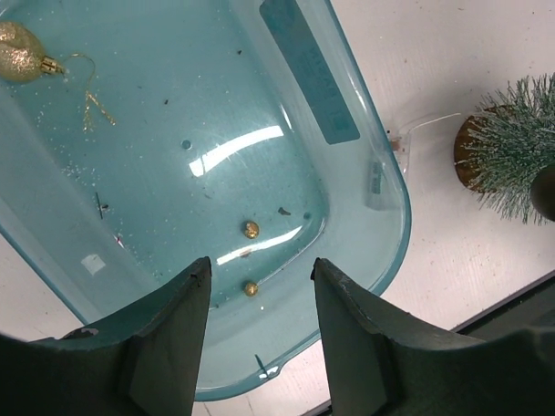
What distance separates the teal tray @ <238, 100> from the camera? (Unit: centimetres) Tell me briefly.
Depth: 31.3cm.
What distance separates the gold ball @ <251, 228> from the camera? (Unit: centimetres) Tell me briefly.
Depth: 33.3cm.
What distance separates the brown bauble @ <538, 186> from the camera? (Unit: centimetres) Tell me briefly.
Depth: 26.2cm.
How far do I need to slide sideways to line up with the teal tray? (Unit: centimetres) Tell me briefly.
2.3cm to the left.
